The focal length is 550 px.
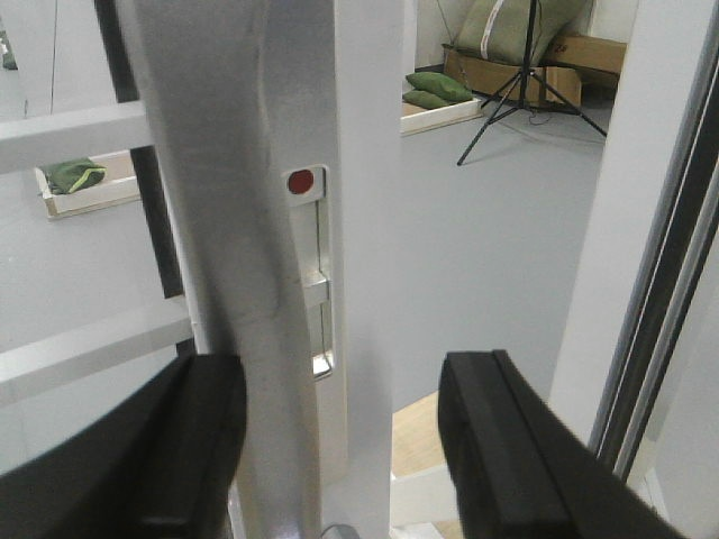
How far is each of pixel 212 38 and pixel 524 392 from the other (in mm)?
84

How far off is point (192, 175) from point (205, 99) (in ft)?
0.048

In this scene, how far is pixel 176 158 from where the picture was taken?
0.107m

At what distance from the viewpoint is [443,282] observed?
1.881 meters

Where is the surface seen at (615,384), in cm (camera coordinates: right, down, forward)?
(20.0, 10.5, 42.0)

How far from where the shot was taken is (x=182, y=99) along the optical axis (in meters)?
0.104

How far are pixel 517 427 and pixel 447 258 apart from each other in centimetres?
195.8

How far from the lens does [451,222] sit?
89.33 inches

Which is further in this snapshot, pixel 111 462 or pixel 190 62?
pixel 190 62

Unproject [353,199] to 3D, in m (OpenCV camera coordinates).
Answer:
(0.002, -0.020, 0.240)

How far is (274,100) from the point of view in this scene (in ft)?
0.705

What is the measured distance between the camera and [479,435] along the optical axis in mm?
86

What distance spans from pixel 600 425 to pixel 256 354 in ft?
1.340

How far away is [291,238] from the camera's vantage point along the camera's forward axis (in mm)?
124

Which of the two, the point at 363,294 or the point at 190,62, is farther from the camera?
the point at 363,294

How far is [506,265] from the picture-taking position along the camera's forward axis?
77.07 inches

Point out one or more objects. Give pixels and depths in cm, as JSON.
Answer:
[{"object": "close handle", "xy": [216, 167], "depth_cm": 10.8}]
